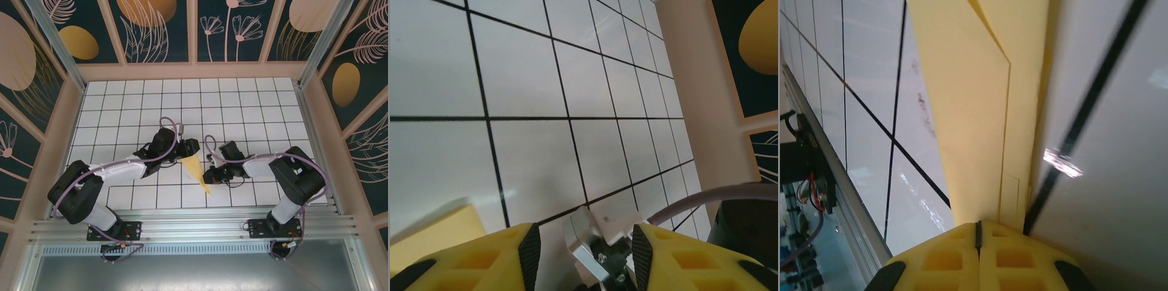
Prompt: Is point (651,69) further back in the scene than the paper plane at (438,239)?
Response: Yes.

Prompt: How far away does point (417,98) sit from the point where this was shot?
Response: 16.9 cm.

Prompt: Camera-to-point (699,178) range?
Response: 61.4 cm.

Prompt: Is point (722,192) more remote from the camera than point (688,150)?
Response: No.

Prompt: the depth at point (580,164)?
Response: 27.7 cm.

